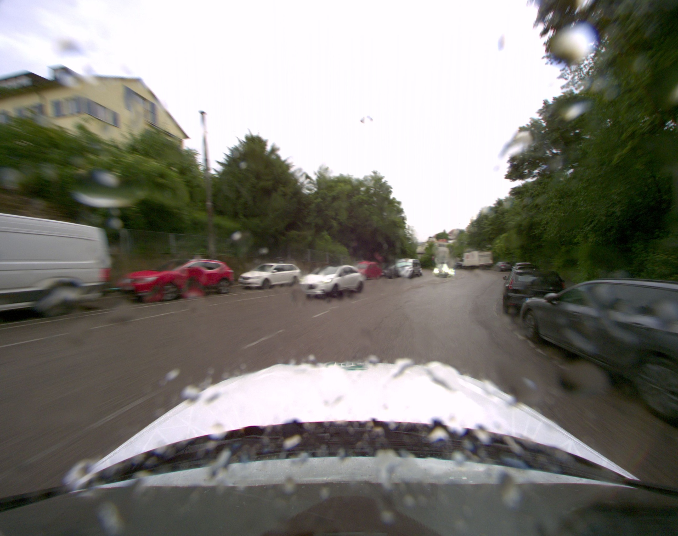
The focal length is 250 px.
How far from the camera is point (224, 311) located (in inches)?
304

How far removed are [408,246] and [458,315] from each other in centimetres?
3468

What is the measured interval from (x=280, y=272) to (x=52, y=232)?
9.60 m

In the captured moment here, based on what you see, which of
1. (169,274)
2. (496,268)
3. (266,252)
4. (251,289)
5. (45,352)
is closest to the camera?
(45,352)

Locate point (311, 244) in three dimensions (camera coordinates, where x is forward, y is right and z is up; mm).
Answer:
(25845, -3311, 2246)

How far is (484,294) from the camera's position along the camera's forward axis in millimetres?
12556

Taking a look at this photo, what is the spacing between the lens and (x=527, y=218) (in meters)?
20.9

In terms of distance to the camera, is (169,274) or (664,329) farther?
(169,274)

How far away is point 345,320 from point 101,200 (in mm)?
12711

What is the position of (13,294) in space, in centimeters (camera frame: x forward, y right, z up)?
(594, -772, -65)

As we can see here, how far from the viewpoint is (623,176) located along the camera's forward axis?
836 centimetres

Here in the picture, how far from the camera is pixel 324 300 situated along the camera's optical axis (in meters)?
11.1

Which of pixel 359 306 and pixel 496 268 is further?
pixel 496 268

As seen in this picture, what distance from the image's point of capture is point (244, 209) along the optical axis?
59.5ft

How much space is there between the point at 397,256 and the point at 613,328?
37736mm

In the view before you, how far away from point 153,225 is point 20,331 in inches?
446

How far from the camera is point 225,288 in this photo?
12.2 m

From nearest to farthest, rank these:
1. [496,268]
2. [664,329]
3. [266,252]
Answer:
[664,329]
[266,252]
[496,268]

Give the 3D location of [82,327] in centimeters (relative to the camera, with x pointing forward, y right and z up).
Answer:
(577, -594, -136)

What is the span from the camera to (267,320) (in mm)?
6692

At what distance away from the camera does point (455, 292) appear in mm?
13332

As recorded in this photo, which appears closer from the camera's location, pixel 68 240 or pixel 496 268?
pixel 68 240

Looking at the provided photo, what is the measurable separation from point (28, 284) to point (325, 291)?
858 centimetres
